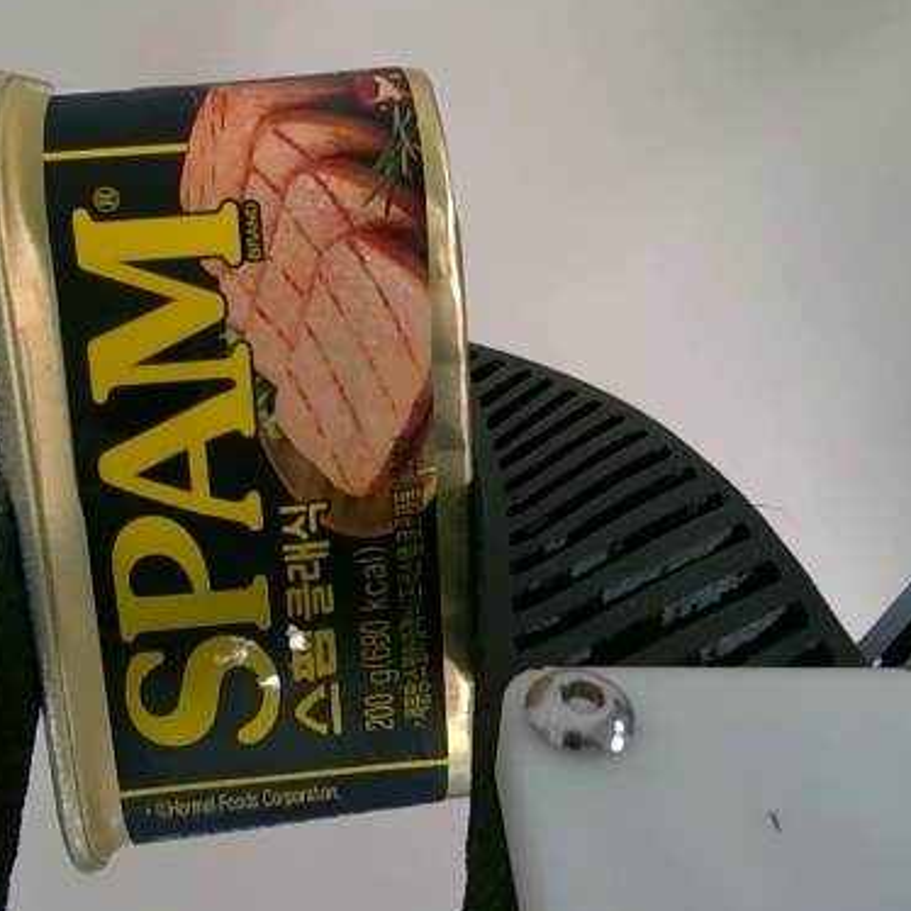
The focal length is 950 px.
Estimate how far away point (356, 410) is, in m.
0.096
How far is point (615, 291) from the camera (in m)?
0.324
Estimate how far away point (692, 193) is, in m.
0.330
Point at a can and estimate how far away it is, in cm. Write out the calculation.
Location: (222, 281)
Edge pixels: (196, 89), (292, 818)
Apparent size = √((292 − 196)² + (818 − 89)²) = 735 px
Physical size ≈ 7.7 cm
Distance from the camera = focal length × physical size ÷ apparent size = 950 × 7.7 ÷ 735 = 10.0 cm
